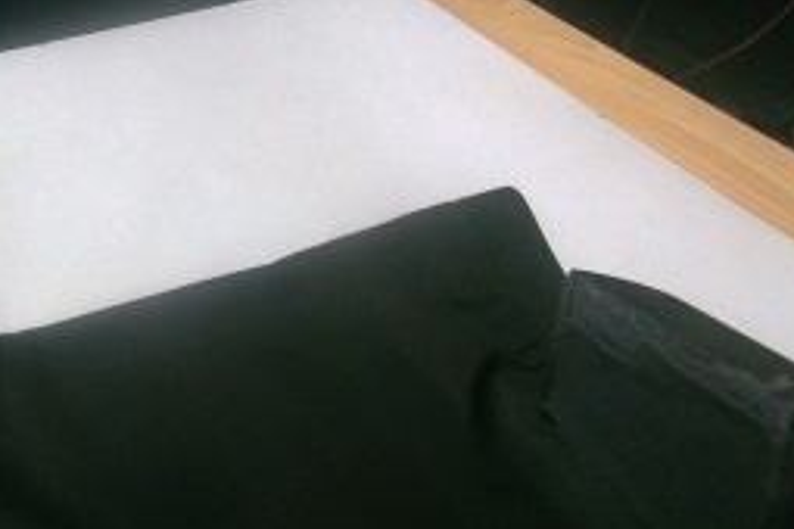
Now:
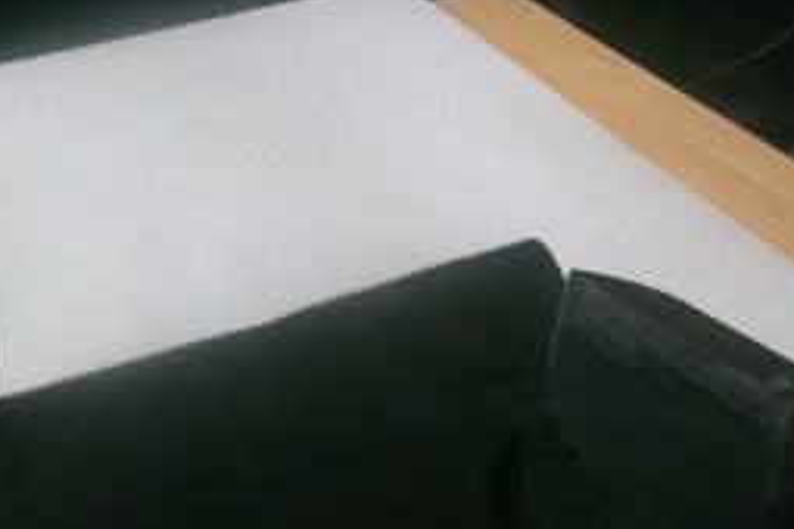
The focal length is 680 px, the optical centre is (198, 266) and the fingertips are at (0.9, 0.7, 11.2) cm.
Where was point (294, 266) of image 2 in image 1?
[290, 215]
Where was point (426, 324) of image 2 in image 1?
[411, 260]
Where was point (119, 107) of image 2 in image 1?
[128, 85]
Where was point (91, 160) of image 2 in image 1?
[103, 130]
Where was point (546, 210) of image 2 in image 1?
[521, 166]
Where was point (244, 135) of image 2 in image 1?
[244, 107]
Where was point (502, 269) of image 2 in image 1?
[480, 213]
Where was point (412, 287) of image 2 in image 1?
[397, 230]
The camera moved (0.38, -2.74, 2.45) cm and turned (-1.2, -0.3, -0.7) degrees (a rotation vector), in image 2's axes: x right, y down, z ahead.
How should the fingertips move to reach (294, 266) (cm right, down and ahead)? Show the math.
Same point in image 1: (290, 215)
Lens distortion: small
Without the rotation = (290, 215) rotated by (1.2, 0.3, 0.7) degrees = (295, 202)
Parallax in y = 202 - 266 = -64 px
Pixels from centre = 202 - 266 = -64 px
Depth = (focal length * move down - pixels from centre * move ahead) / parallax = (680 * (-2.74) - (-64) * 2.45) / (-64) = (-1863.2 - (-156.8)) / (-64) = -1706.4 / (-64) = 26.7 cm
Right of the camera = (x - centre x) * depth / focal length = (294 - 198) * 26.7 / 680 = 3.8 cm
Down from the camera = (y - centre y) * depth / focal length = (266 - 266) * 26.7 / 680 = 0.0 cm
From the fingertips = (right, down, depth) - fingertips = (3.8, 0.0, 26.7) - (0.9, 0.7, 11.2) = (2.9, -0.7, 15.5) cm
If I closed now, would that point be between the fingertips? no
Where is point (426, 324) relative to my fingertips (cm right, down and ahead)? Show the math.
Same point in image 1: (411, 260)
Lens distortion: small
Without the rotation = (411, 260) rotated by (1.2, 0.3, 0.7) degrees = (415, 248)
Parallax in y = 248 - 324 = -76 px
Pixels from centre = 248 - 266 = -18 px
Depth = (focal length * move down - pixels from centre * move ahead) / parallax = (680 * (-2.74) - (-18) * 2.45) / (-76) = (-1863.2 - (-44.1)) / (-76) = -1819.1 / (-76) = 23.9 cm
Right of the camera = (x - centre x) * depth / focal length = (426 - 198) * 23.9 / 680 = 8.0 cm
Down from the camera = (y - centre y) * depth / focal length = (324 - 266) * 23.9 / 680 = 2.0 cm
From the fingertips = (right, down, depth) - fingertips = (8.0, 2.0, 23.9) - (0.9, 0.7, 11.2) = (7.1, 1.3, 12.7) cm
If I closed now, would that point be between the fingertips? no
